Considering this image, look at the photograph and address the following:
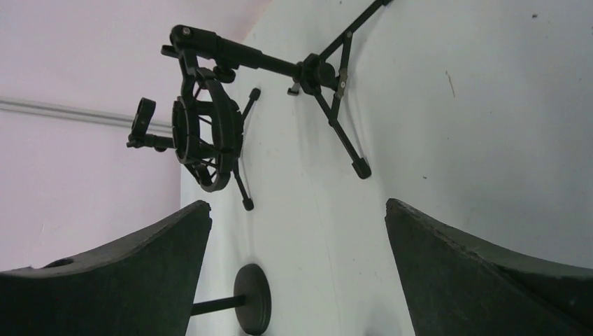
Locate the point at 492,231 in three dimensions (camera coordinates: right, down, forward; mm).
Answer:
(142, 45, 218)

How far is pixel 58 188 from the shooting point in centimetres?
80.9

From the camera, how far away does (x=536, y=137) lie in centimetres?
20.1

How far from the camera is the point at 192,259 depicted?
121mm

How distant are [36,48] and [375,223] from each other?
2.513ft

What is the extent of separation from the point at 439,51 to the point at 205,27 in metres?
0.507

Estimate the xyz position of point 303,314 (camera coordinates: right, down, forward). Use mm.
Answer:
(6, 189, 392)

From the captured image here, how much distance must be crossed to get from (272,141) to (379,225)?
9.64 inches

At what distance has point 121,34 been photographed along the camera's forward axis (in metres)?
0.609

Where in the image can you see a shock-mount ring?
[206, 137]

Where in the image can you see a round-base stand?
(253, 299)

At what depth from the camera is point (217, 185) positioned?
0.230m

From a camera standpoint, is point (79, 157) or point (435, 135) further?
point (79, 157)

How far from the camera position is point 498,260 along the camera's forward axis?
7.3 centimetres

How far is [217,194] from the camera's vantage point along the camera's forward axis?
26.58 inches

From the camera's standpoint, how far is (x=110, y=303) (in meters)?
0.070

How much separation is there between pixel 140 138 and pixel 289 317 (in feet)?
1.156

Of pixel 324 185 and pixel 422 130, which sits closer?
pixel 422 130

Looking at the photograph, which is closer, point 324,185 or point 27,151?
point 324,185
